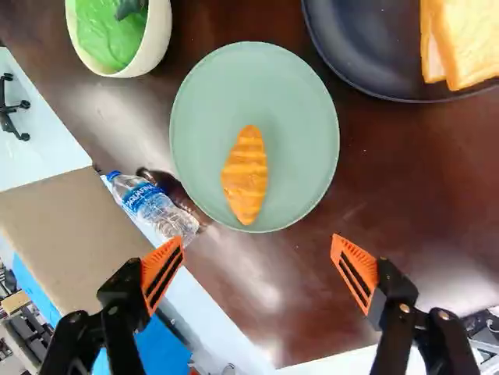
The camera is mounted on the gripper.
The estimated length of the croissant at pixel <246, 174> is fourteen centimetres.
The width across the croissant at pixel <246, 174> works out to six centimetres.
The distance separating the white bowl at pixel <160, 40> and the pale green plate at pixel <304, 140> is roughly twenty-three centimetres.
